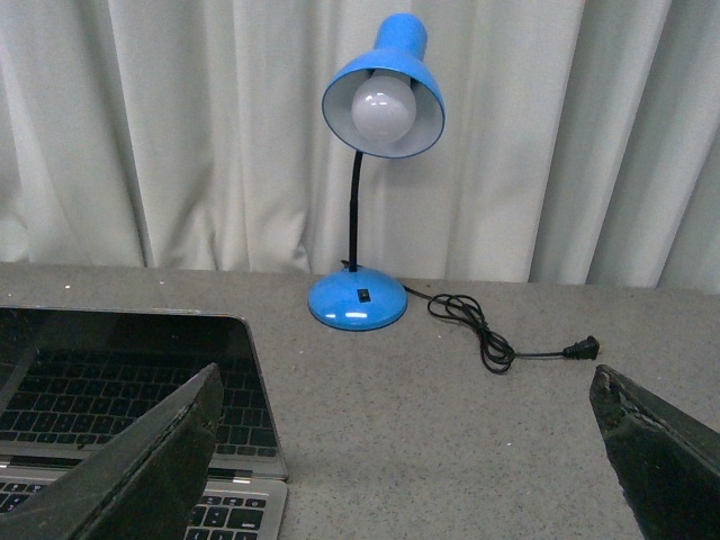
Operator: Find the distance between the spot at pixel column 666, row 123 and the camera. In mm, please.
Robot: ~583 mm
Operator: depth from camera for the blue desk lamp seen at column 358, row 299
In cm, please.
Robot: ~59.9 cm
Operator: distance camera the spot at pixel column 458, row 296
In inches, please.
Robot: ~24.9 in
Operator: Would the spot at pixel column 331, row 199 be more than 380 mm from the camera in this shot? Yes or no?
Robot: Yes
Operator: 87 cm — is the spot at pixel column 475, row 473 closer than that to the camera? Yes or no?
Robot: Yes
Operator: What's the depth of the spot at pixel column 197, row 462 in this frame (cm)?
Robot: ~8.6 cm
